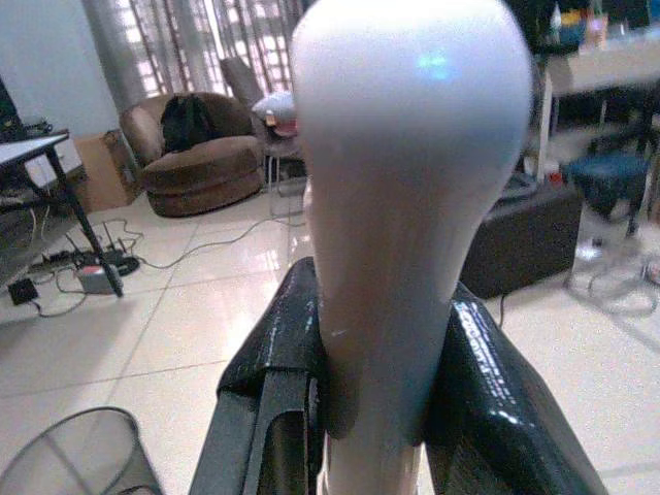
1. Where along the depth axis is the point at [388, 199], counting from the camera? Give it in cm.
6.4 cm
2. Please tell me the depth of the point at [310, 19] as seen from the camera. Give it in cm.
6.2 cm
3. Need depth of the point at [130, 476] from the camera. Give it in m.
0.735 m
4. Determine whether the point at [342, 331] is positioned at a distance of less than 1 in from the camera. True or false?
false
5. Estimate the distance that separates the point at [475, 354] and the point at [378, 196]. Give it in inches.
1.1 in
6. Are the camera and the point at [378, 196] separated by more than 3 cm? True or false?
true
